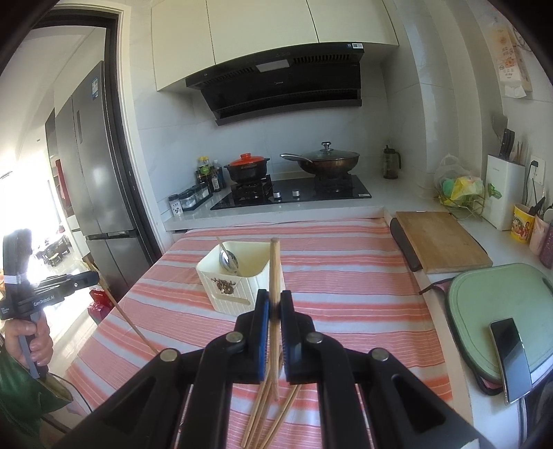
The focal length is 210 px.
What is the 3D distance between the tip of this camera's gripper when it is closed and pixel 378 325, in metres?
0.338

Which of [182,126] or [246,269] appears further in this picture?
[182,126]

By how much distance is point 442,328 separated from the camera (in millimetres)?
265

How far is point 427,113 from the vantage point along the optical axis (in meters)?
0.566

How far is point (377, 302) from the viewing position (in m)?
0.411

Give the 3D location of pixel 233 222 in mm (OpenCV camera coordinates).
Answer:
(-167, -69, 889)

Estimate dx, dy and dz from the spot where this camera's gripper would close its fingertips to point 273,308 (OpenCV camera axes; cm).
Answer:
(-0.1, 0.2, -1.5)

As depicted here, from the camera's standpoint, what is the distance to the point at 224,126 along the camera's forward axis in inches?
48.74

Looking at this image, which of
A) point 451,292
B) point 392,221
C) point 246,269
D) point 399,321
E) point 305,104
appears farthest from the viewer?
point 305,104

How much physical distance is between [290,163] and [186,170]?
2.133 feet

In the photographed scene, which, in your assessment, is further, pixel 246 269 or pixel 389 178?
pixel 389 178

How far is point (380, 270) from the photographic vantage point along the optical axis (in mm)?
499

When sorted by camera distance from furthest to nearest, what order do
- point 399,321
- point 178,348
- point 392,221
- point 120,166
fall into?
point 120,166 > point 392,221 > point 178,348 > point 399,321

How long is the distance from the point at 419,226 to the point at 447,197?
28.5 centimetres

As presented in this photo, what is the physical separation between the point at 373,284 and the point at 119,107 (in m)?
1.204

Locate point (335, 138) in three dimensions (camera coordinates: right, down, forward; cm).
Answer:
(37.8, -60.5, 114.2)

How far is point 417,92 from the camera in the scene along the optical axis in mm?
561

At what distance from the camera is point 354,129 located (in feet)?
3.554

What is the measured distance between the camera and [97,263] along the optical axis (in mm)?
1315

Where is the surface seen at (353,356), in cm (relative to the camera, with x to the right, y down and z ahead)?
(2.8, 4.1, 6.2)

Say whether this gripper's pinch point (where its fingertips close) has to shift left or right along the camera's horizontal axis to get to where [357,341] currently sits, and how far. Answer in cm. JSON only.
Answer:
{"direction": "right", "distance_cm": 15.6}

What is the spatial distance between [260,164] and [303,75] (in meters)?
0.551

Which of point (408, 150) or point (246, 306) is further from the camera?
point (408, 150)

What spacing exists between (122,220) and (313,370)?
49.92 inches

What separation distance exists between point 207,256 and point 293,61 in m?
0.961

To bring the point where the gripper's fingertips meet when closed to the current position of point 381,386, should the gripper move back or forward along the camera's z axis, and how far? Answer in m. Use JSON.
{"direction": "back", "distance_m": 0.085}

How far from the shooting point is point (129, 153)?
2.479ft
